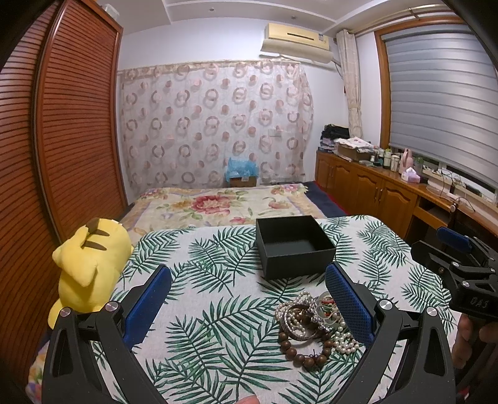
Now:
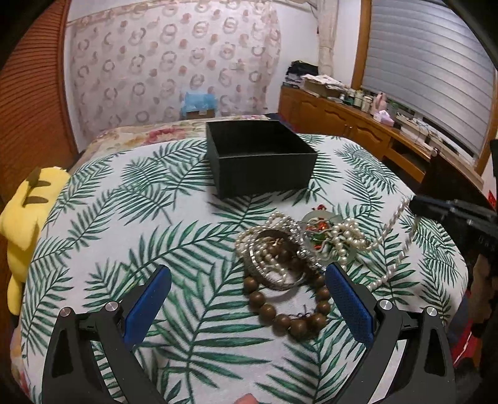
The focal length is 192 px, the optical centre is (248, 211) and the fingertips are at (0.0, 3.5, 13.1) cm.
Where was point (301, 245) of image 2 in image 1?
[315, 314]
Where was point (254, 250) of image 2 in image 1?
[287, 317]
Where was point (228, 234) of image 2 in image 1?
[271, 305]
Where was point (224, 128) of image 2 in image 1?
[270, 224]
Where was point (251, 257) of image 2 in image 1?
[285, 321]
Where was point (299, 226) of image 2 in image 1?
[316, 302]
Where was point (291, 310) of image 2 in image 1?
[306, 352]
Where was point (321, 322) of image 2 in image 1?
[323, 360]
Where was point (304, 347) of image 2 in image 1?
[311, 375]
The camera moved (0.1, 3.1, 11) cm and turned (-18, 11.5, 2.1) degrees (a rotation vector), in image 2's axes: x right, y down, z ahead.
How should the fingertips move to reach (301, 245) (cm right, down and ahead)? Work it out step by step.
In image 1: (315, 314)
Lens distortion: too large to triangulate
Depth: about 15.8 cm
Right of the camera: about 4.5 cm
Down from the camera: about 2.9 cm
From the fingertips = (right, down, depth) - fingertips = (4.5, 2.9, 15.8) - (0.0, 3.5, 13.1) = (4.5, -0.6, 2.7) cm
Between the fingers? no
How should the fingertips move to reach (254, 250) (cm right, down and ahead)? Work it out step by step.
In image 1: (287, 317)
Lens distortion: too large to triangulate
Depth: about 16.1 cm
Right of the camera = (x - centre x) * depth / focal length = (254 - 248) * 16.1 / 192 = 0.5 cm
Down from the camera = (y - centre y) * depth / focal length = (250 - 211) * 16.1 / 192 = 3.3 cm
From the fingertips = (right, down, depth) - fingertips = (0.5, 3.3, 16.1) - (0.0, 3.5, 13.1) = (0.5, -0.2, 3.0) cm
Between the fingers? no
